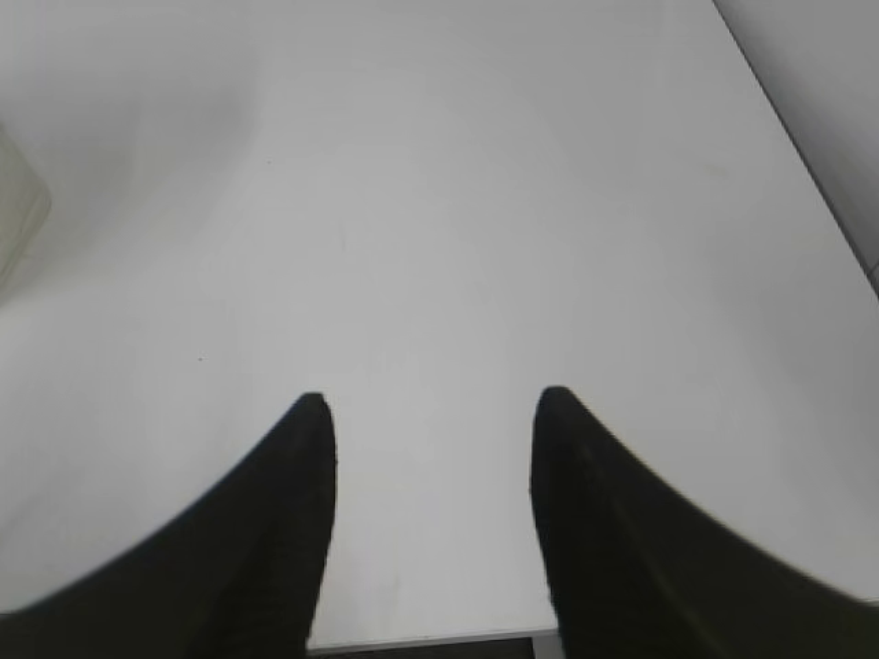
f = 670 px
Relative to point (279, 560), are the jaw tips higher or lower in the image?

higher

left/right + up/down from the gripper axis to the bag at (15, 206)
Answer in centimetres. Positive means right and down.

(-26.1, 4.9)

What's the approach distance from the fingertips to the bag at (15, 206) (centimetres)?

32.7

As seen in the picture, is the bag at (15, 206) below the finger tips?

no

